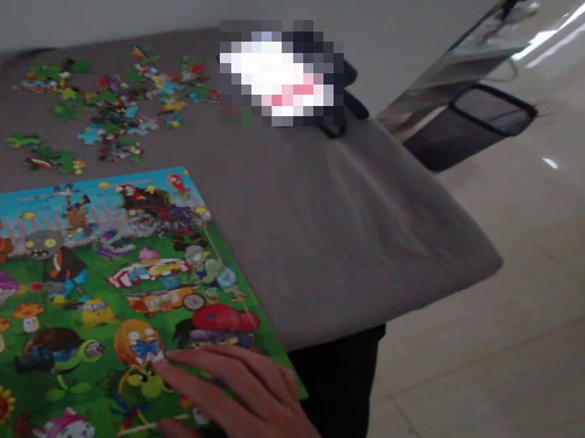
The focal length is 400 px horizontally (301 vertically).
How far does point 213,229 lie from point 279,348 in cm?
15.0

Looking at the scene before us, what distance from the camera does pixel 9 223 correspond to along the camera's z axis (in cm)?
31.3

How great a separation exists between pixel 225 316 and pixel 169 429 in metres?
0.12

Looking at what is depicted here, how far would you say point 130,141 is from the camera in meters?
0.41

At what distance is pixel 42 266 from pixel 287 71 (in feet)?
1.41

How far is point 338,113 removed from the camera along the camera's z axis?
21.08 inches

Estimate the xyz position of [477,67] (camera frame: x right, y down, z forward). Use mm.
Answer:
(524, -622, 1553)

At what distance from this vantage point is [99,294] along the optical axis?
311mm

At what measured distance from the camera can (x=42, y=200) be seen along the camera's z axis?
13.35 inches

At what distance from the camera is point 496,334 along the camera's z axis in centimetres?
138.1

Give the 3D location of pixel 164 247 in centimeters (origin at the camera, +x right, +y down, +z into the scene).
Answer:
(-11.5, 3.5, 36.0)

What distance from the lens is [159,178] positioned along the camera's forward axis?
403mm

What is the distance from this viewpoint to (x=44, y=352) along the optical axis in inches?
10.57

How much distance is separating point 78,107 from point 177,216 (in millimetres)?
211

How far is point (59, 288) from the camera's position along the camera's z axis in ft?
0.99

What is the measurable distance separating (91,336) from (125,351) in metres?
0.03

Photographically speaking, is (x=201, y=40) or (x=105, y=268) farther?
(x=201, y=40)

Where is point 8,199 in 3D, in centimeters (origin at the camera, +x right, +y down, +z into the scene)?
(-26.3, -2.6, 32.6)

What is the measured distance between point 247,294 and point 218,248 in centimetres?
6.2
